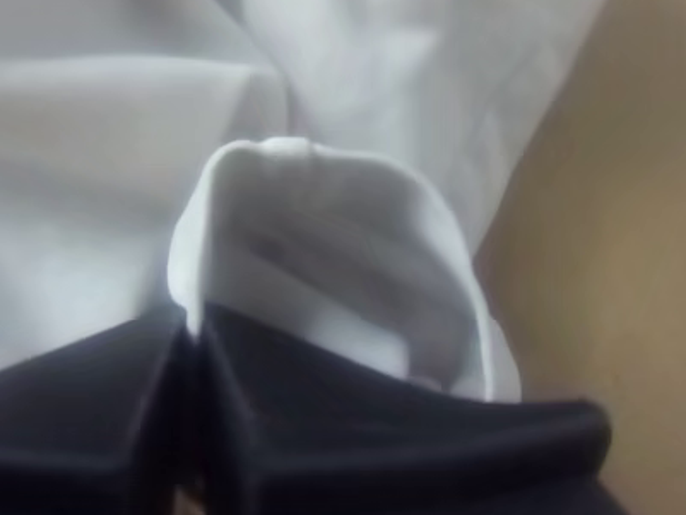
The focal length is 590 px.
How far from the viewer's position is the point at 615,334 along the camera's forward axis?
204 mm

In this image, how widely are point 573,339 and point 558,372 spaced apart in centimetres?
1.2

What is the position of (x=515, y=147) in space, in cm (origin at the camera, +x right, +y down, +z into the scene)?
(5.7, -3.3, 18.3)

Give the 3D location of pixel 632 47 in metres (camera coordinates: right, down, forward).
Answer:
(0.124, -0.078, 0.210)

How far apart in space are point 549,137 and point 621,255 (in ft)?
0.173

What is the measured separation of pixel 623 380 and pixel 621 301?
0.098 ft

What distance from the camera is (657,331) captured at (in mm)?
209

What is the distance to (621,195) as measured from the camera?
0.206 metres

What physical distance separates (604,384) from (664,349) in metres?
0.033

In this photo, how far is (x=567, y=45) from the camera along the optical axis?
189 mm

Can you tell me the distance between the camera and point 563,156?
0.201 meters

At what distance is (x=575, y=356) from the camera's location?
0.200m

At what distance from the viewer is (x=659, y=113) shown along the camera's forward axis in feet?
0.695

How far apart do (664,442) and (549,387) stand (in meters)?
0.071

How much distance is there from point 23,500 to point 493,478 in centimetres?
3.6

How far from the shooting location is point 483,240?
0.193 meters

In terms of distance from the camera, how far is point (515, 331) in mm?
195

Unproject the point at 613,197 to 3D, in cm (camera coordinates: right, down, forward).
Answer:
(10.3, -1.8, 20.5)
